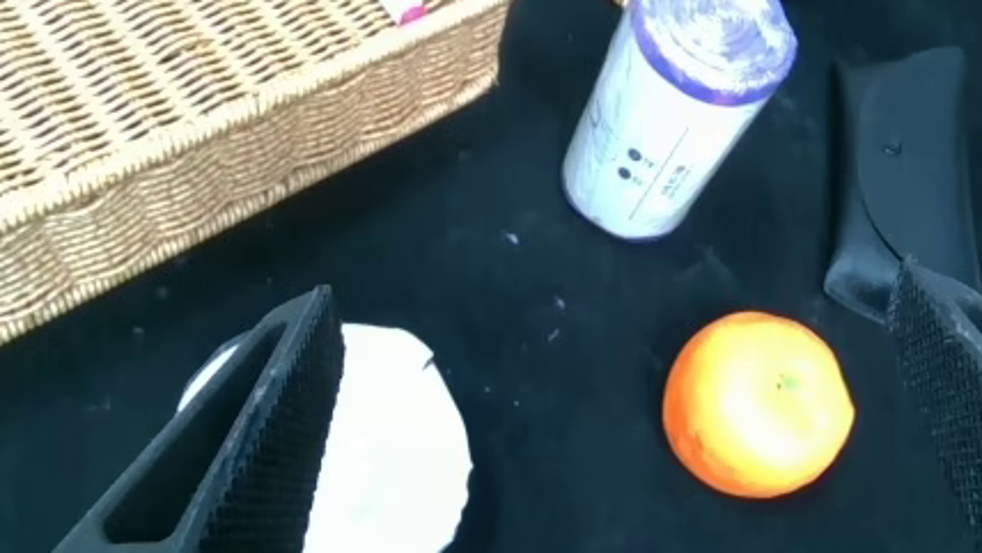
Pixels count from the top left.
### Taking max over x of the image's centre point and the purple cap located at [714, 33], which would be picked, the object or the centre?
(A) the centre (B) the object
(B)

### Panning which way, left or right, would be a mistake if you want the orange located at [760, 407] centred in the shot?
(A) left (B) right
(A)

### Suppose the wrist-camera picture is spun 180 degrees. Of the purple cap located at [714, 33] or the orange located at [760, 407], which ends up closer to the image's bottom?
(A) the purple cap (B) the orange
(A)

